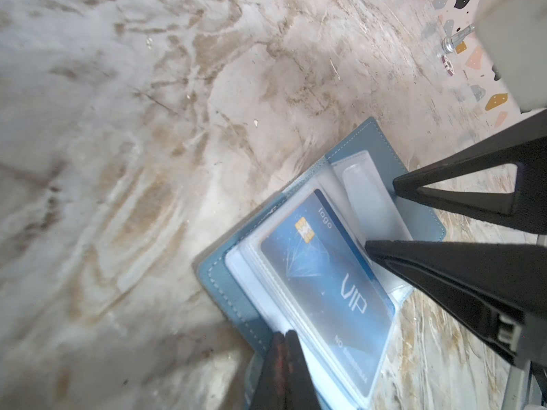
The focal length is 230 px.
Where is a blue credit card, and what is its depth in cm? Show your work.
Location: (312, 253)
Opposite edges: (287, 216), (382, 355)
Size in the image = √((382 − 287)² + (355 − 216)²) = 168 px
True size ≈ 8.3 cm
Distance = focal length × true size ÷ size in the image = 230 × 8.3 ÷ 168 = 11.4 cm
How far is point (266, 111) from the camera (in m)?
0.134
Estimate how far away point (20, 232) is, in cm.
6.6
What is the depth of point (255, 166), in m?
0.119
